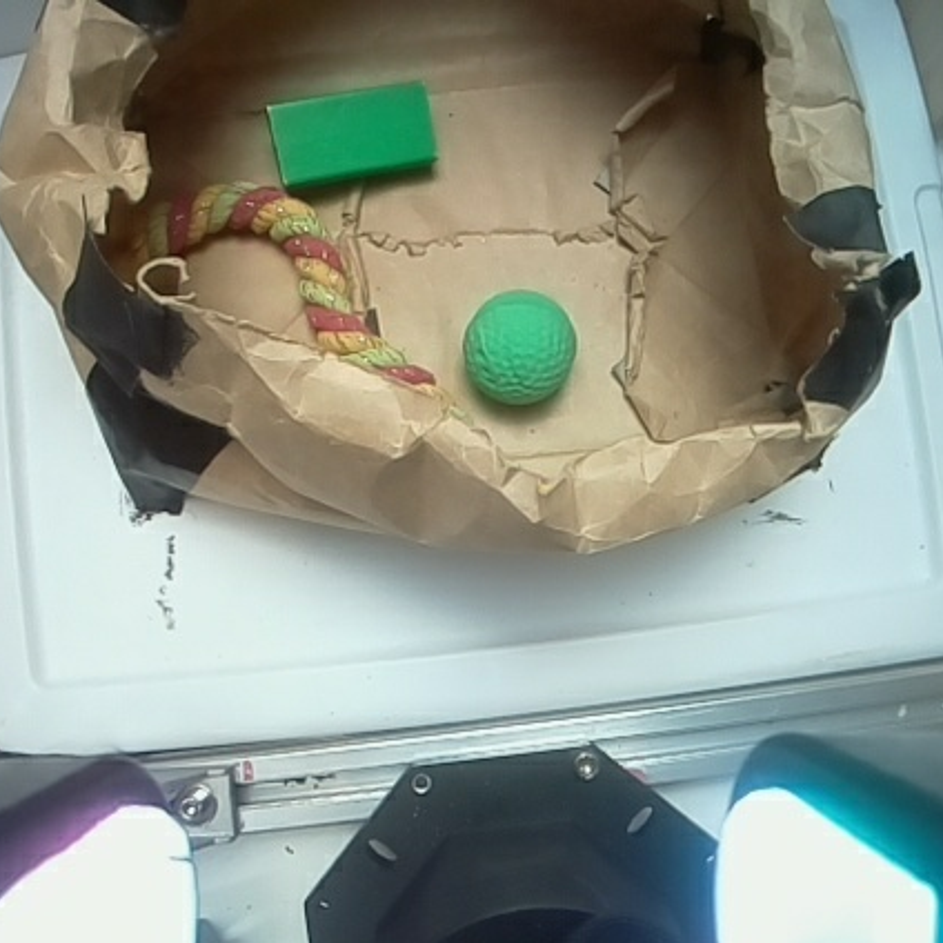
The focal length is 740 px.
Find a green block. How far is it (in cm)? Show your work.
Location: (350, 134)
Edge pixels: (274, 148), (432, 124)
Apparent span = sqrt((432 - 274)^2 + (148 - 124)^2) = 160 px
Real span ≈ 6.2 cm
Distance from the camera = focal length * real span / apparent span = 740 * 6.2 / 160 = 28.7 cm
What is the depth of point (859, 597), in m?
0.28
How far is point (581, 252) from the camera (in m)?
0.29
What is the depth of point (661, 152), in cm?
29.2
